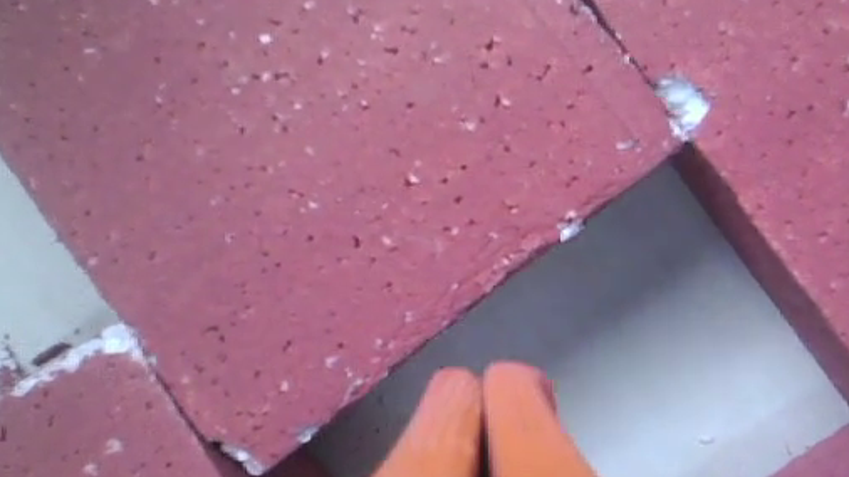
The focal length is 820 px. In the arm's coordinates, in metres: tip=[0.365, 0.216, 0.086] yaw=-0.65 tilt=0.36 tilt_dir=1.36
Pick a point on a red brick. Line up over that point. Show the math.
Red brick: at (294, 81)
Spot straight below the gripper: (542, 318)
Gap right in the picture ≈ -0.050 m
Gap up in the picture ≈ 0.056 m
Picture right, in the arm's axes = (cos(yaw), sin(yaw)) = (cos(-0.65), sin(-0.65)) = (0.796, -0.605)
Picture up, in the arm's axes = (-sin(yaw), cos(yaw)) = (0.605, 0.796)
Move = gap right × picture right + gap up × picture up = -0.050 × (0.796, -0.605) + 0.056 × (0.605, 0.796) = (-0.006, 0.075) m
Goal = tip + move = (0.365, 0.216) + (-0.006, 0.075) = (0.359, 0.291) m
Length of the move = √((-0.006)² + 0.075²) = 0.075 m
Lined up already (within 0.02 m)? 0.075 ≥ 0.02, so no
